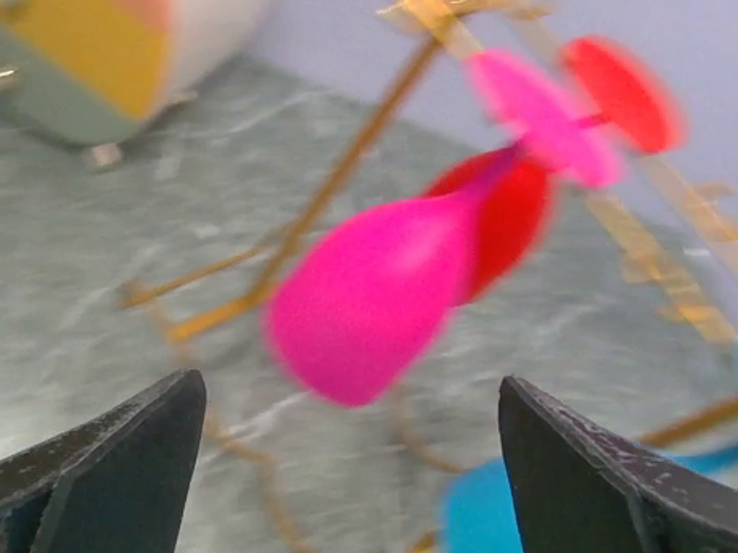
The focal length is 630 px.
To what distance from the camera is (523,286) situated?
2.474ft

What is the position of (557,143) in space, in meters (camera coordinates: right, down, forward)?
(0.071, -0.050, 0.242)

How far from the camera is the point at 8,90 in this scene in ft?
1.627

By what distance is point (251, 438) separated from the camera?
19.13 inches

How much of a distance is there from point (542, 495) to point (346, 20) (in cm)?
68.4

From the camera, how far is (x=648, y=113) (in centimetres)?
32.6

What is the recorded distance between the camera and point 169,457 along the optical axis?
0.399ft

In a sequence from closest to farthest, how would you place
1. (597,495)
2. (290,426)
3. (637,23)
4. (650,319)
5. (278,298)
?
1. (597,495)
2. (278,298)
3. (290,426)
4. (637,23)
5. (650,319)

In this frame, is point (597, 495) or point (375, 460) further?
point (375, 460)

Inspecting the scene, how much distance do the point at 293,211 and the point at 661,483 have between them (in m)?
0.573

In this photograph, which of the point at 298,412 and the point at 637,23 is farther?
the point at 637,23

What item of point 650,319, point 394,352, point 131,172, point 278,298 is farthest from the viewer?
point 650,319

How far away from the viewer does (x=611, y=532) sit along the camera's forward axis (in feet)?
0.276

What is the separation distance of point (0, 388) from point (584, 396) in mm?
563

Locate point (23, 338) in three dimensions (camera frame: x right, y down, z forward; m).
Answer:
(-0.248, 0.044, 0.442)

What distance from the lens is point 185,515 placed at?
43.2cm

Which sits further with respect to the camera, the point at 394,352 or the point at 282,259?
the point at 282,259

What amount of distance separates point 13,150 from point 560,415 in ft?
1.767

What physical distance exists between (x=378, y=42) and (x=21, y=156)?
406 millimetres

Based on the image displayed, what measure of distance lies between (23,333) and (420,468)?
336mm

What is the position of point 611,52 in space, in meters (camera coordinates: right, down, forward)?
(0.129, -0.119, 0.340)

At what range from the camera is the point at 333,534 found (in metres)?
0.476

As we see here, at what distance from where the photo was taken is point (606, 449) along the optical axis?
9.9cm
